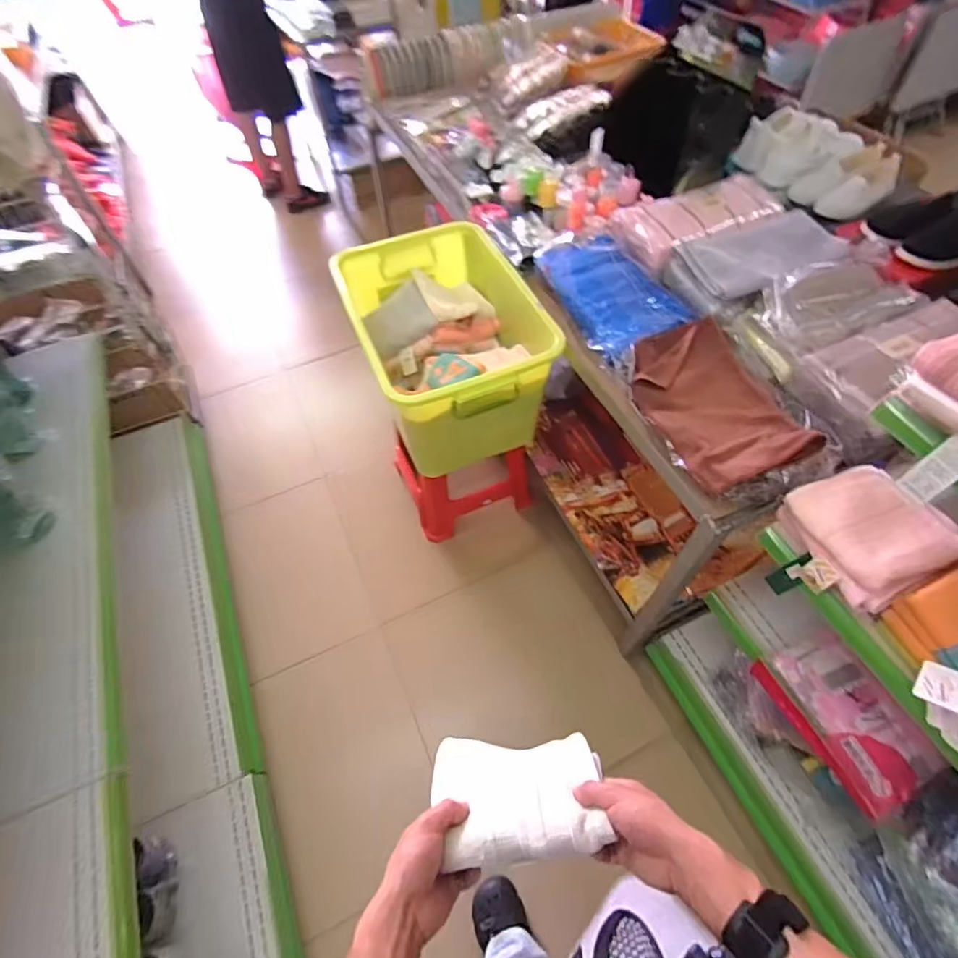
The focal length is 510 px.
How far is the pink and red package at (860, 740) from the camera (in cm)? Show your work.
Edge pixels: (787, 647), (914, 797)
Real span ~ 35.2 cm
Apparent span = sqrt((914 - 787)**2 + (797 - 647)**2) = 197 px
Depth = focal length * real span / apparent span = 510 * 35.2 / 197 = 91.1 cm
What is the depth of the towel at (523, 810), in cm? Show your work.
Edge pixels: (432, 775), (603, 775)
Real span ~ 18.3 cm
Apparent span = 603 - 432 = 171 px
Depth = focal length * real span / apparent span = 510 * 18.3 / 171 = 54.6 cm
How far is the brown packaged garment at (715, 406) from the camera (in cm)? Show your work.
Edge pixels: (644, 339), (770, 472)
Real span ~ 32.7 cm
Apparent span = sqrt((770 - 644)**2 + (472 - 339)**2) = 183 px
Depth = focal length * real span / apparent span = 510 * 32.7 / 183 = 91.1 cm
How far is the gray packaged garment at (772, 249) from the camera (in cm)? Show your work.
Edge pixels: (674, 253), (848, 247)
Real span ~ 35.9 cm
Apparent span = sqrt((848 - 674)**2 + (253 - 247)**2) = 174 px
Depth = focal length * real span / apparent span = 510 * 35.9 / 174 = 105.2 cm
